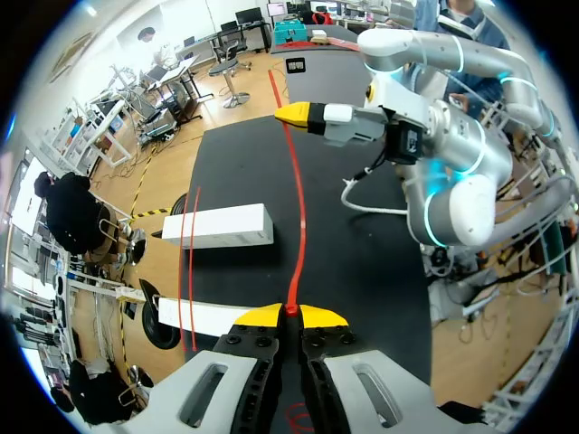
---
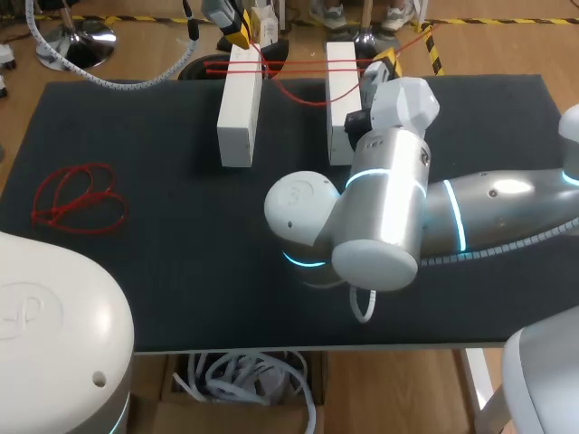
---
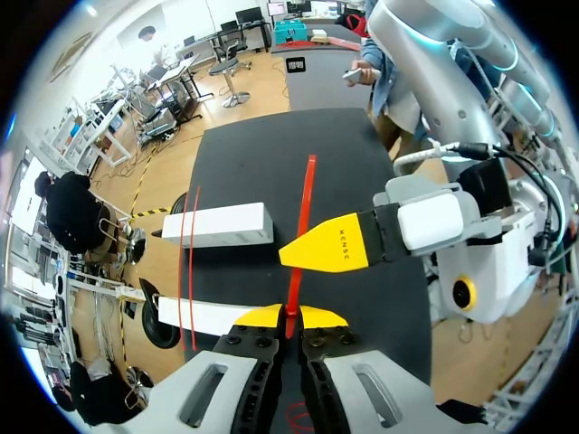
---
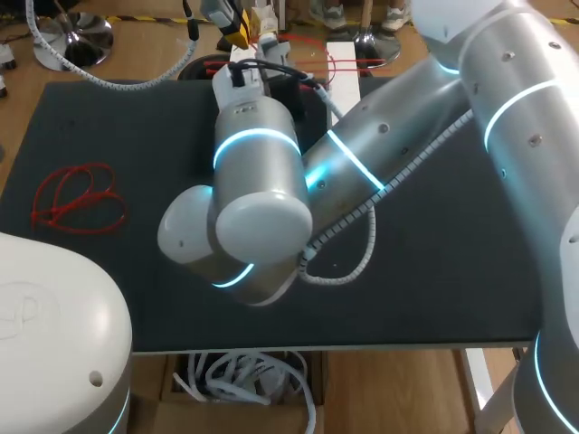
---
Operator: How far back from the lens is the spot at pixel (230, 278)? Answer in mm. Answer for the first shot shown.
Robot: Around 465 mm.
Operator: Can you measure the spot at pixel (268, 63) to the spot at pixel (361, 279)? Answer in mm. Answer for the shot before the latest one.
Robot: Around 3633 mm.
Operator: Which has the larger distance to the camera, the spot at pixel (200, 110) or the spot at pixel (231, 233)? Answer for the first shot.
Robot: The spot at pixel (200, 110).
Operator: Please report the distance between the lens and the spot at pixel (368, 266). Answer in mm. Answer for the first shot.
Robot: Around 445 mm.
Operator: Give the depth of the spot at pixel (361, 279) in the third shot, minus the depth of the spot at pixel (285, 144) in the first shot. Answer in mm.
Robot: -183 mm.
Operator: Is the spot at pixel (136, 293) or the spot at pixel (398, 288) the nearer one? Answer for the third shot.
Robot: The spot at pixel (398, 288).
